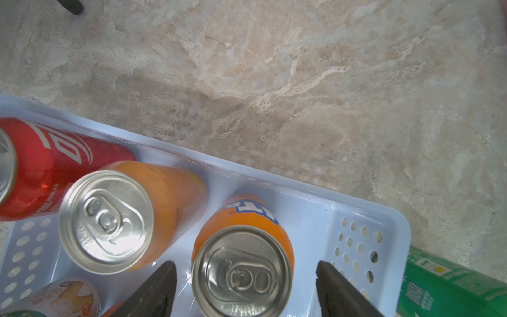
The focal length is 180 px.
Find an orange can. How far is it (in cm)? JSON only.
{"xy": [129, 208], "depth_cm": 10.2}
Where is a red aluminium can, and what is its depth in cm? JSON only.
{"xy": [46, 155], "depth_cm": 11.7}
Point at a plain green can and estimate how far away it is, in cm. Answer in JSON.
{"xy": [444, 289], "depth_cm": 13.1}
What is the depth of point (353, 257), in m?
0.162
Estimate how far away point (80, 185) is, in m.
0.102
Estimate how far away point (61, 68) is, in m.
0.230
